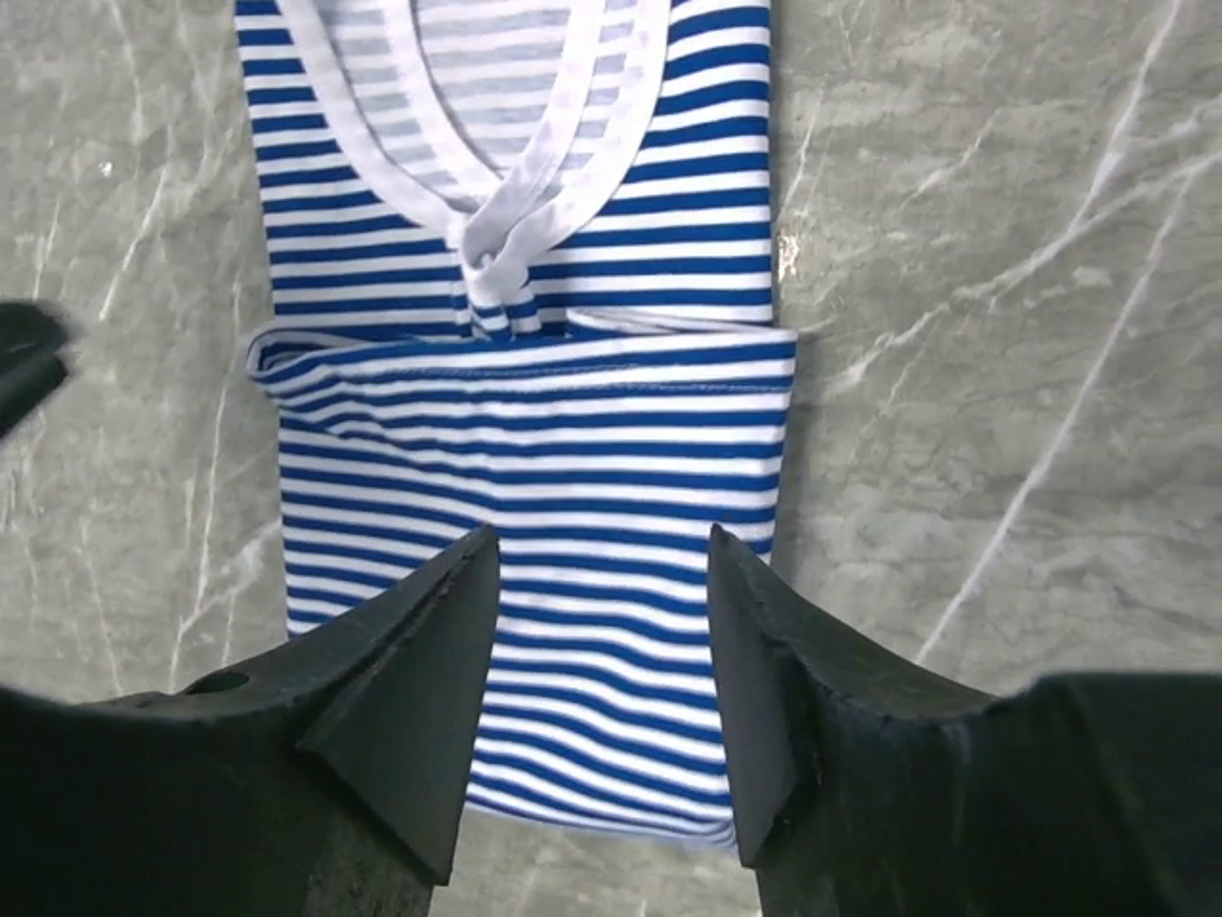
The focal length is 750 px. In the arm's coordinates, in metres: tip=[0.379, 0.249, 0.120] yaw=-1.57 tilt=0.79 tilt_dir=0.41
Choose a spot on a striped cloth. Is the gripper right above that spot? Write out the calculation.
Striped cloth: pixel (524, 339)
Spot straight below the gripper: (720, 470)
Error right in the picture: about -0.063 m
Error up in the picture: about 0.039 m
Picture right, in the arm's axes = (cos(yaw), sin(yaw)) = (cos(-1.57), sin(-1.57)) = (0.001, -1.000)
Picture up, in the arm's axes = (-sin(yaw), cos(yaw)) = (1.000, 0.001)
Move = error right * picture right + error up * picture up = -0.063 * (0.001, -1.000) + 0.039 * (1.000, 0.001) = (0.039, 0.063) m
New position = tip + move = (0.379, 0.249) + (0.039, 0.063) = (0.418, 0.312) m
Distance to move = sqrt(0.039^2 + 0.063^2) = 0.074 m
Lined up (within 0.02 m)? 0.074 >= 0.02, so no
